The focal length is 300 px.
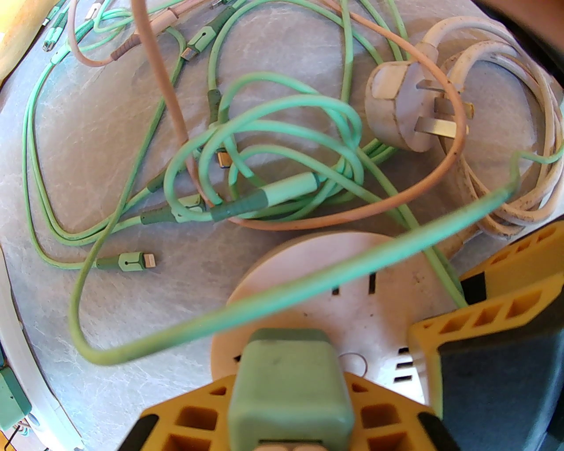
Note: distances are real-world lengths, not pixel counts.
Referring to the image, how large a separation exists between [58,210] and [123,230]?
5.6 centimetres

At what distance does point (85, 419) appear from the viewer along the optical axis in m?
0.156

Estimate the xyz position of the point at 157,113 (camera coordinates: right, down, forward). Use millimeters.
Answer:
(-59, -59, 126)

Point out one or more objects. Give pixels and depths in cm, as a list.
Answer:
- round socket (388, 308): 9.6 cm
- counter (87, 132): 13.3 cm

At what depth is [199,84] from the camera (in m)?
0.124

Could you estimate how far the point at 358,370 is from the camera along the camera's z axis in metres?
0.098

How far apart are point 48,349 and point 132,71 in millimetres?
200

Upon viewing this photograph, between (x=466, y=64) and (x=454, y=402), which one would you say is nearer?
(x=454, y=402)

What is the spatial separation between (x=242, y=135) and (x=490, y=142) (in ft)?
0.399

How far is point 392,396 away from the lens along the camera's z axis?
0.223 feet

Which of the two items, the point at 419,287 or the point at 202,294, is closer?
the point at 419,287

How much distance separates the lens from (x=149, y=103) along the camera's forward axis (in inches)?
5.02

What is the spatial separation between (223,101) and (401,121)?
2.93 inches

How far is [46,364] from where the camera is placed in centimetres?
15.5

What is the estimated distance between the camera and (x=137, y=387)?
144 millimetres

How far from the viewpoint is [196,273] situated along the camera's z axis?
5.19 inches

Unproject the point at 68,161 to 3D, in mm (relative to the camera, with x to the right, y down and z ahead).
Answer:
(-125, -44, 136)

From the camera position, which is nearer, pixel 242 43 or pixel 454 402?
pixel 454 402
